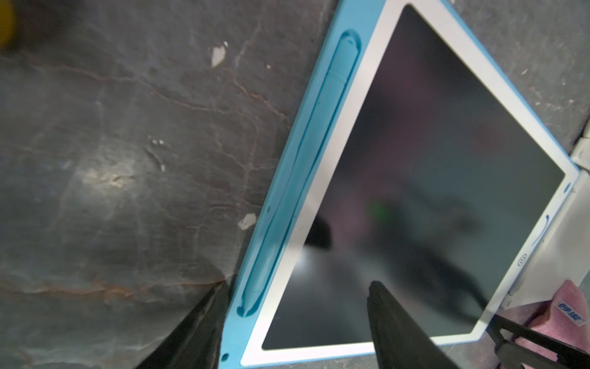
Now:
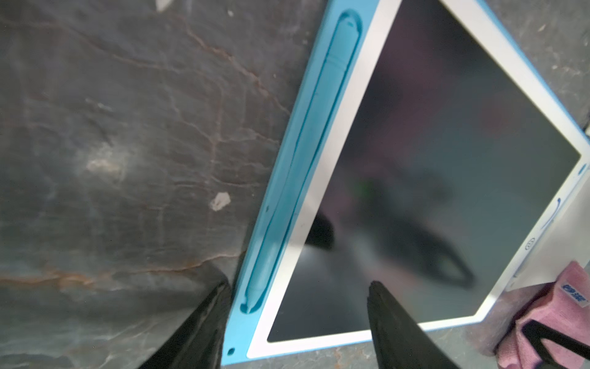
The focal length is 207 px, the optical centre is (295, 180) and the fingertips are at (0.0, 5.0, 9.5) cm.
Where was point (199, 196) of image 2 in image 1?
[230, 217]
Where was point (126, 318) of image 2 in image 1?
[156, 329]
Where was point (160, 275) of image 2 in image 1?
[190, 288]
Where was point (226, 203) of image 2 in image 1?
[253, 223]
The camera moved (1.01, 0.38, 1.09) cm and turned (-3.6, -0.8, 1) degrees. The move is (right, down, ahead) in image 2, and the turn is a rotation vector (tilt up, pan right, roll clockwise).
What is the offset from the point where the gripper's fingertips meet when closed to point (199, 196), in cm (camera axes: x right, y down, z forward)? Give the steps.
Same point in image 1: (230, 217)
Lens distortion: small
Corrected for the turn = (230, 217) rotated by (3.6, 0.8, -1) degrees = (234, 205)
Parallax in x = 234 − 199 = 35 px
Pixels from centre = 234 − 295 = -61 px
Depth = (focal length × move right − pixels from centre × move ahead) ÷ parallax = (207 × 1.01 − (-61) × 1.09) ÷ 35 = (209.07 − (-66.49)) ÷ 35 = 275.56 ÷ 35 = 7.9 cm
Right of the camera = (x − centre x) × depth ÷ focal length = (199 − 295) × 7.9 ÷ 207 = -3.7 cm
Down from the camera = (y − centre y) × depth ÷ focal length = (196 − 180) × 7.9 ÷ 207 = 0.6 cm
From the fingertips = (right, down, depth) − fingertips = (-3.7, 0.6, 7.9) − (0.0, 5.0, 9.5) = (-3.7, -4.4, -1.6) cm
Is that point where the fingertips would close? no
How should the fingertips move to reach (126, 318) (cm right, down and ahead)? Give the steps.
Same point in image 1: (156, 329)
Lens distortion: small
Corrected for the turn = (156, 329) rotated by (3.6, 0.8, -1) degrees = (168, 311)
Parallax in x = 168 − 126 = 42 px
Pixels from centre = 168 − 295 = -127 px
Depth = (focal length × move right − pixels from centre × move ahead) ÷ parallax = (207 × 1.01 − (-127) × 1.09) ÷ 42 = (209.07 − (-138.43)) ÷ 42 = 347.5 ÷ 42 = 8.3 cm
Right of the camera ≈ -6.8 cm
Down from the camera ≈ 5.2 cm
From the fingertips = (right, down, depth) − fingertips = (-6.8, 5.2, 8.3) − (0.0, 5.0, 9.5) = (-6.8, 0.2, -1.2) cm
Is that point where the fingertips would close? no
